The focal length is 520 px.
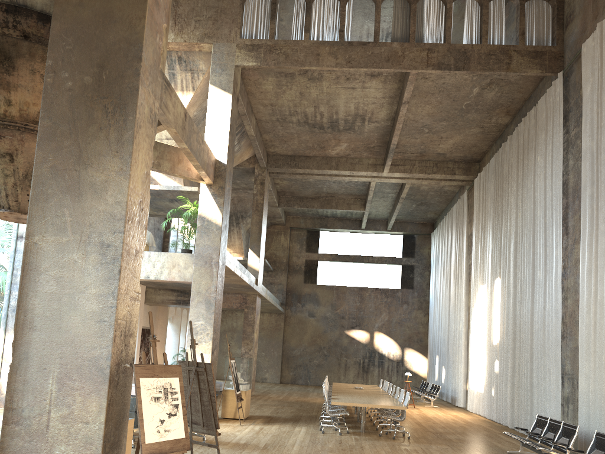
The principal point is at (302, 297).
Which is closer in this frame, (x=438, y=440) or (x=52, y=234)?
(x=52, y=234)

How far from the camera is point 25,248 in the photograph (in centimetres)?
556

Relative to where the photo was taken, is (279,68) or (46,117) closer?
(46,117)

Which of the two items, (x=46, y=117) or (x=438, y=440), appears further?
(x=438, y=440)

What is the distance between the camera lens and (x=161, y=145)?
39.1 feet

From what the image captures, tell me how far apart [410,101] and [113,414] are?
1322cm

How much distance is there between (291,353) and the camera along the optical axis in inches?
1136

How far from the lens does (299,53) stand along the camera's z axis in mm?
12908

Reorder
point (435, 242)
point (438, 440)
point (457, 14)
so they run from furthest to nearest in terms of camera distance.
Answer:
point (435, 242), point (457, 14), point (438, 440)

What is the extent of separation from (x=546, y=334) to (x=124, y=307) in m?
10.0

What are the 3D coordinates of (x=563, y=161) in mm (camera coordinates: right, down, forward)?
(6119, -3193, 12180)

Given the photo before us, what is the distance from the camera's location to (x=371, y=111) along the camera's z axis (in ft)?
53.1

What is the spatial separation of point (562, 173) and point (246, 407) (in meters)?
9.46

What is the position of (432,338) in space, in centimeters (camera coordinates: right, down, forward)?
(654, 208, 2619)

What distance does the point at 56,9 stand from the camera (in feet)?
19.2

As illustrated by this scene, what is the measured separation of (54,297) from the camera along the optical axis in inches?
216

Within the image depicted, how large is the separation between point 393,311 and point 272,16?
1846cm

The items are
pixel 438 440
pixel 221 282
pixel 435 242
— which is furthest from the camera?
pixel 435 242

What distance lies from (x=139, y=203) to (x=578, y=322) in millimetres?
9334

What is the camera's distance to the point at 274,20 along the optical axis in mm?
13043

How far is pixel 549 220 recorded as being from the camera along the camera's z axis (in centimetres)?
1238

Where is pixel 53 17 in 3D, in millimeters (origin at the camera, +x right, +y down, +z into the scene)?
(-2802, -3147, 5842)

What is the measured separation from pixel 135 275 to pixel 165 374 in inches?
46.4
